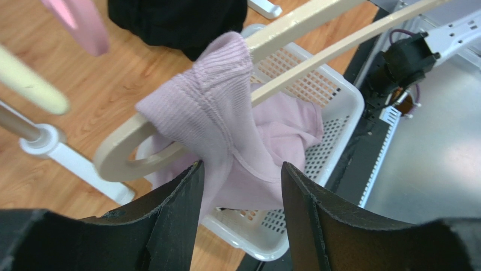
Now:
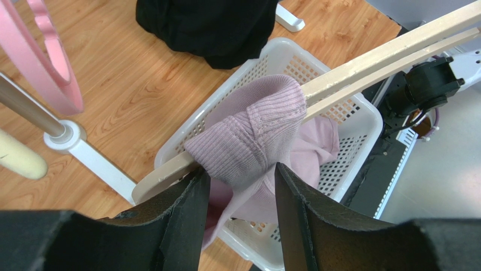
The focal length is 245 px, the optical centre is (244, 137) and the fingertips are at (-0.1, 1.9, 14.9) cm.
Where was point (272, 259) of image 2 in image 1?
[263, 245]
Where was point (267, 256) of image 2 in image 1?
[257, 243]
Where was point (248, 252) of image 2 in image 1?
[238, 240]
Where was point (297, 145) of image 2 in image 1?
[279, 130]
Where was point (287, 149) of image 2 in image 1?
[247, 113]
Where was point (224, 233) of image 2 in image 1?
[211, 223]
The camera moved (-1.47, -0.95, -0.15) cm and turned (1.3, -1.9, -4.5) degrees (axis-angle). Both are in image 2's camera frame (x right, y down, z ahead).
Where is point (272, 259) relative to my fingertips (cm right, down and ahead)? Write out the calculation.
Match in image 1: (263, 245)
Lens distortion: small
Corrected for the turn = (263, 245) rotated by (-1.3, 1.9, 4.5) degrees = (263, 253)
Disparity in x = 263 - 272 = -9 px, too small to triangulate
Estimated depth ≈ 35.7 cm
Right of the camera = (x - centre x) × depth / focal length = (272 - 244) × 35.7 / 245 = 4.1 cm
Down from the camera = (y - centre y) × depth / focal length = (259 - 137) × 35.7 / 245 = 17.8 cm
Offset = (right, down, depth) - fingertips = (4.1, 17.8, 35.7) - (-0.1, 1.9, 14.9) = (4.2, 15.9, 20.8) cm
Would closing now pinch that exact spot? no
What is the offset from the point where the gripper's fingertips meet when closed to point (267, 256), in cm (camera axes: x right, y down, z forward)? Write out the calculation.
Match in image 1: (257, 243)
Lens distortion: small
Corrected for the turn = (257, 243) rotated by (-1.3, 1.9, 4.5) degrees = (257, 251)
Disparity in x = 257 - 267 = -10 px
Pixels from centre = 257 - 244 = 13 px
Depth = (focal length × move right - pixels from centre × move ahead) / disparity = (245 × (-1.47) - 13 × (-0.15)) / (-10) = (-360.15 - (-1.95)) / (-10) = -358.2 / (-10) = 35.8 cm
Right of the camera = (x - centre x) × depth / focal length = (267 - 244) × 35.8 / 245 = 3.4 cm
Down from the camera = (y - centre y) × depth / focal length = (256 - 137) × 35.8 / 245 = 17.4 cm
Offset = (right, down, depth) - fingertips = (3.4, 17.4, 35.8) - (-0.1, 1.9, 14.9) = (3.5, 15.5, 20.9) cm
Would closing now pinch that exact spot? no
